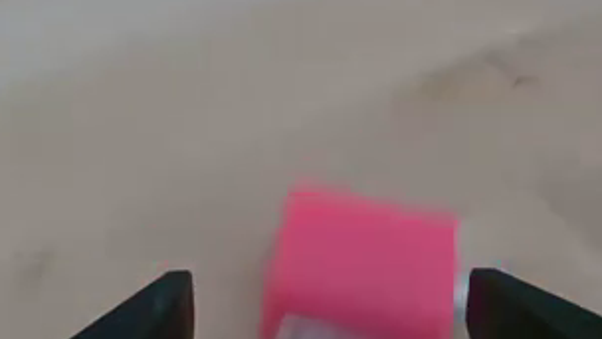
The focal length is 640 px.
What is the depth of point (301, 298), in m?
0.14
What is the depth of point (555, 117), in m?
0.21
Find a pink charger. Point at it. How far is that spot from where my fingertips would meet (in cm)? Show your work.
Where the fingertips would meet: at (328, 291), depth ≈ 11.0 cm
Pink charger: at (363, 272), depth ≈ 13.8 cm
Forward = object depth - fingertip depth = 13.8 - 11.0 = 2.8 cm
Right of the fingertips ≈ 1.0 cm
Down from the fingertips ≈ 0.1 cm
Total distance = √(forward² + right² + down²) = √(2.8² + 1.0² + 0.1²) = 3.0 cm
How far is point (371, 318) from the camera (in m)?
0.13
